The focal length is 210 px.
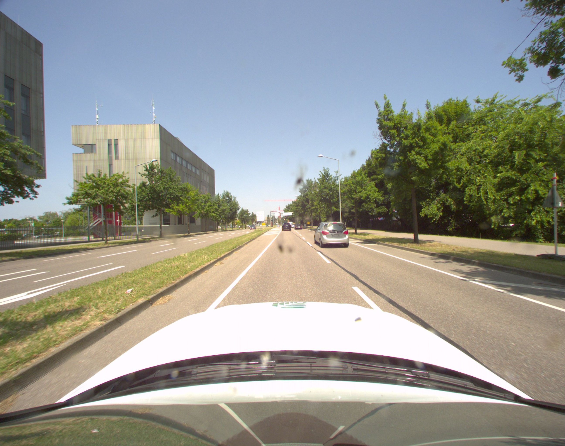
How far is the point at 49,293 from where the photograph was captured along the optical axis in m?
4.94

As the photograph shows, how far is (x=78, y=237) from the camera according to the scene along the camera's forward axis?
26.0 m

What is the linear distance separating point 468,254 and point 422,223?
60.9 feet

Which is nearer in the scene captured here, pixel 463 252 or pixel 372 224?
pixel 463 252

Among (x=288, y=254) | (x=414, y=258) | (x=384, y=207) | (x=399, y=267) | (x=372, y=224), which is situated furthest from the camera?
(x=372, y=224)

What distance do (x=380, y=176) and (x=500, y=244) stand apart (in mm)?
6994

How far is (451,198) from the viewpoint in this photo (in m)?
17.6

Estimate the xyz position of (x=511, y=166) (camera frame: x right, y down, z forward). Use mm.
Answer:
(15435, -3719, 14478)

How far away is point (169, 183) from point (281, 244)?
80.0 feet

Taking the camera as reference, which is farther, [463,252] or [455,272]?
[463,252]

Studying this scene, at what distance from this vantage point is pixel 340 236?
12.1 m

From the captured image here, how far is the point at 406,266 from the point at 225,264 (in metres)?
6.40

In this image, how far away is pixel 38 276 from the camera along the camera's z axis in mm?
7124

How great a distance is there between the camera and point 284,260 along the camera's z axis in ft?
28.4

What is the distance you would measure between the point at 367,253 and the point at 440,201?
13.0 metres

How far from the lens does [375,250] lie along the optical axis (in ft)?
36.2

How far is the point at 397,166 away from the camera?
11952mm

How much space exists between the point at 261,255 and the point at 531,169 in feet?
55.7

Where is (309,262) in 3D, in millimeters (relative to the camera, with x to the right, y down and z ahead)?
(888, 1543, 8147)

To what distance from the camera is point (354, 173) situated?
864 inches

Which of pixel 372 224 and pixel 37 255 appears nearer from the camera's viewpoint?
pixel 37 255

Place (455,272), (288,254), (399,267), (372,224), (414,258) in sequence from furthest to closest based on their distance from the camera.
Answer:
(372,224) > (288,254) > (414,258) > (399,267) > (455,272)

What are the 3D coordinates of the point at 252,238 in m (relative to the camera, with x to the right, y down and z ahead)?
(-3.13, 1.53, 19.49)
